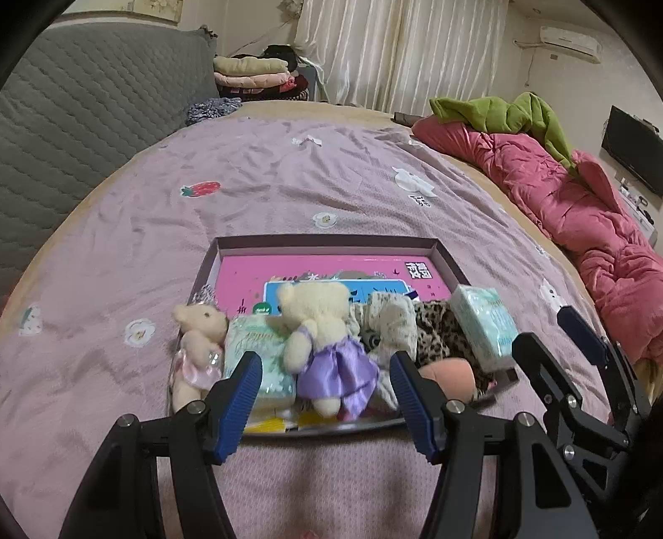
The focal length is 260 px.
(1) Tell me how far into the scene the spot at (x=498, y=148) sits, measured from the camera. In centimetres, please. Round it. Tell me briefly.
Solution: Somewhere near 72 centimetres.
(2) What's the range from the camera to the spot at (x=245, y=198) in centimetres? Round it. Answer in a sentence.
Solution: It's about 40 centimetres away.
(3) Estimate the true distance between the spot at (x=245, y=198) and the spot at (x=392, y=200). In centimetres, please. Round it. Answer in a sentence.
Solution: It comes to 26 centimetres.
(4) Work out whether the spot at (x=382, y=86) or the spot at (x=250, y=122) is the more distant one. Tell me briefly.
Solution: Probably the spot at (x=382, y=86).
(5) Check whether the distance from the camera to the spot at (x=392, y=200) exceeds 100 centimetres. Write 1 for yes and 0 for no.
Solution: 0
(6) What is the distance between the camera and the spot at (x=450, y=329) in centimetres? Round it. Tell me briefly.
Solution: 20 centimetres, roughly.
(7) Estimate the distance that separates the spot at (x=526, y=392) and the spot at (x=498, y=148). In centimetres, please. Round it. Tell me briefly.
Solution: Somewhere around 88 centimetres.
